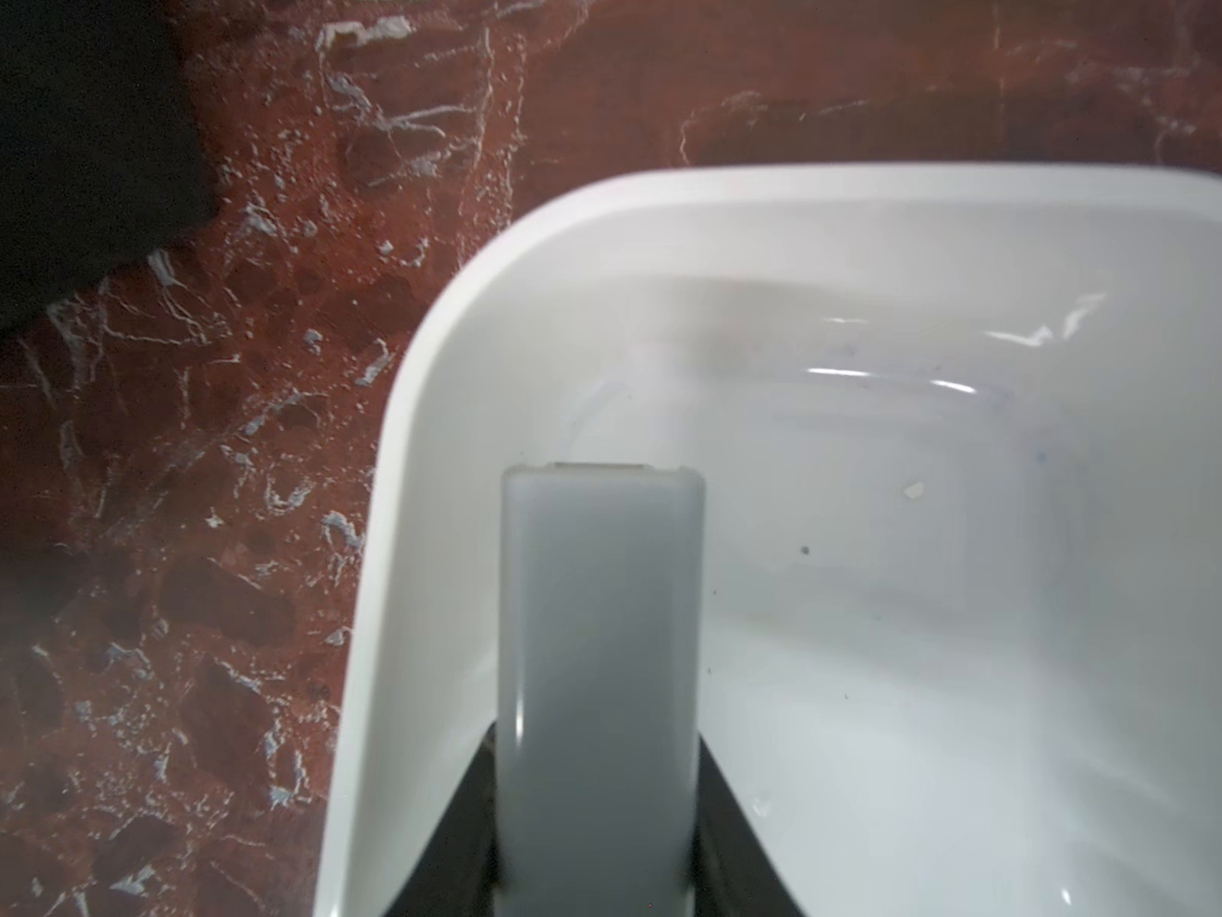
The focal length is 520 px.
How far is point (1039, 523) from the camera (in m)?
0.128
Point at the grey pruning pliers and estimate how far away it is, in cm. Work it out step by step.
Position in the image: (600, 620)
Edges: (498, 689), (696, 694)
Size in pixels = sqrt((696 - 498)^2 + (694 - 689)^2) = 198 px
Actual size ≈ 2.5 cm
Distance = focal length * actual size / size in pixels = 520 * 2.5 / 198 = 6.6 cm
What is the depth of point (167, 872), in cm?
16.7
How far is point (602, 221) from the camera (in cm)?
9.3
